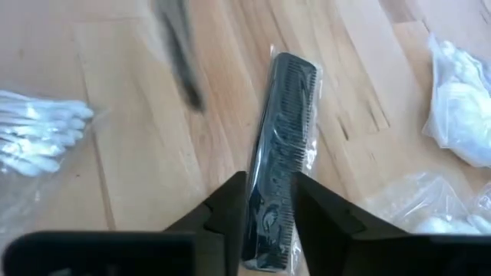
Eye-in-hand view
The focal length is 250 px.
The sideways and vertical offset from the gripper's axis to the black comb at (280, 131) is 10 mm right and 9 mm up.
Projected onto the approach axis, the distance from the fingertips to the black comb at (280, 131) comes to 41 mm.
